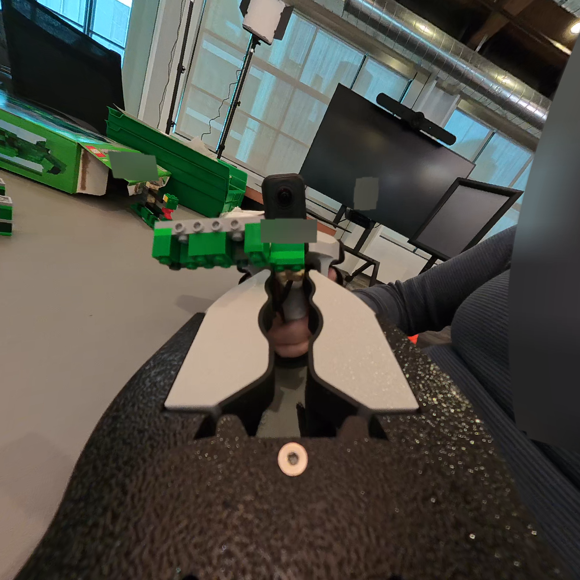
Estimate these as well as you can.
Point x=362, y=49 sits eleven feet from the camera.
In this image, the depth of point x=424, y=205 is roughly nine feet.
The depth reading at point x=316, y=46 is eleven feet.
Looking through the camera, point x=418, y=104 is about eleven feet away.
